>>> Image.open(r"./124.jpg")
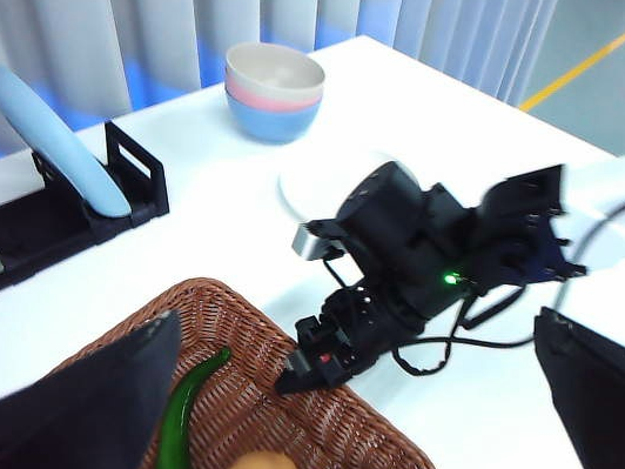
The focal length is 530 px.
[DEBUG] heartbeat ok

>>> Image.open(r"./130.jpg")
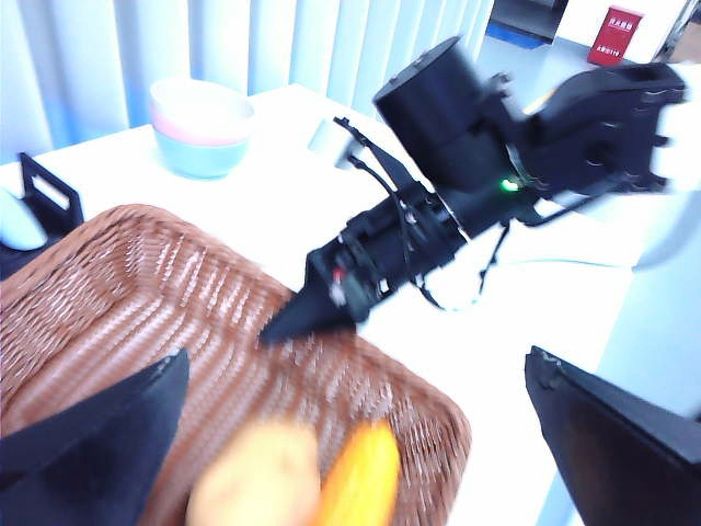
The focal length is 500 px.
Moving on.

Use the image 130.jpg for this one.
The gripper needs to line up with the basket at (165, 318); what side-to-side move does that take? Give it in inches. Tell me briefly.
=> 6.7 inches left or so.
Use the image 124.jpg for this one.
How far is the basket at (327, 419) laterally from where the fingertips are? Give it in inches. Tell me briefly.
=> Approximately 1.1 inches left.
